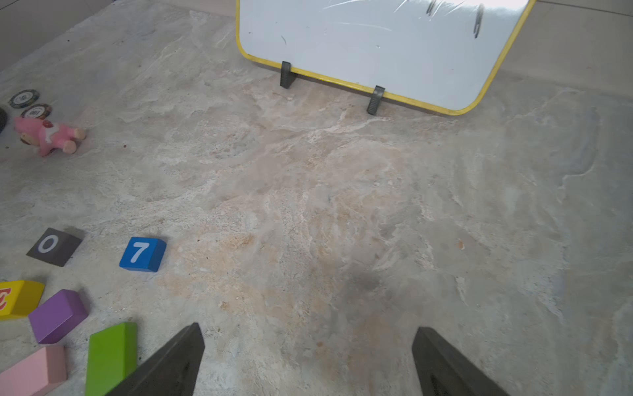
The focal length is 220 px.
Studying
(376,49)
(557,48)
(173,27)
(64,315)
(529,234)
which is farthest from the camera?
(173,27)

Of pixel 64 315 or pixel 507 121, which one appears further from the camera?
pixel 507 121

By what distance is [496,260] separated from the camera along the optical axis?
0.729 ft

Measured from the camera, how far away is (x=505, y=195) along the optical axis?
25.4 centimetres

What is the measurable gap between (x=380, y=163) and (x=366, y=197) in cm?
5.2

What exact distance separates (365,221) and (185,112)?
309 mm

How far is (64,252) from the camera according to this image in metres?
0.23

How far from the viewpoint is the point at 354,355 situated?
19.0cm

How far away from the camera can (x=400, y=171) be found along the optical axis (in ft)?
0.90

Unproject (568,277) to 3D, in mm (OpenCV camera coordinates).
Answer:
(251, 61, 213)

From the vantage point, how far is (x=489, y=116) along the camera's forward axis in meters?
0.31

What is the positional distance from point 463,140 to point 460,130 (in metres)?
0.02

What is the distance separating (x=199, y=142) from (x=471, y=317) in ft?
1.20

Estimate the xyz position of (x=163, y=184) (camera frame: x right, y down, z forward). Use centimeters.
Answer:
(-18.3, -2.8, 28.1)

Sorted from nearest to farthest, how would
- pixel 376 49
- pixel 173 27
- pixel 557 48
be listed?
pixel 376 49 < pixel 557 48 < pixel 173 27

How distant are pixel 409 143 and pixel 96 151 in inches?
17.07

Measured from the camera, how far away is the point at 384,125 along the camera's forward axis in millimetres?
311

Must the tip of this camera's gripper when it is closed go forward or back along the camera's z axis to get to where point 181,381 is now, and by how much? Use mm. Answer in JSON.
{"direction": "back", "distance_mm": 18}

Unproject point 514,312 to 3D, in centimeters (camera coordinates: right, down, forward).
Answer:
(18.7, 8.8, 20.0)

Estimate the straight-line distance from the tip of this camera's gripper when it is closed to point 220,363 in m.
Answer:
0.14

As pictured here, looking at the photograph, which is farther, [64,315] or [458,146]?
[458,146]

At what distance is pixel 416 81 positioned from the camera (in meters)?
0.29

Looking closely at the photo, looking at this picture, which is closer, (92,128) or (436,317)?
(436,317)

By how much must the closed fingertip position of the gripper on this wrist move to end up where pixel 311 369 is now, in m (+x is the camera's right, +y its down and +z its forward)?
(0.002, 0.076, 0.092)

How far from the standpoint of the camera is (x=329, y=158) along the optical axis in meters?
0.29

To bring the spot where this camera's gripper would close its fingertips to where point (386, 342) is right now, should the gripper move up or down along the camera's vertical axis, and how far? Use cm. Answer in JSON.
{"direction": "down", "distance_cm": 5.8}

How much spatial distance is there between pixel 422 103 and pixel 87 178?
45.2cm
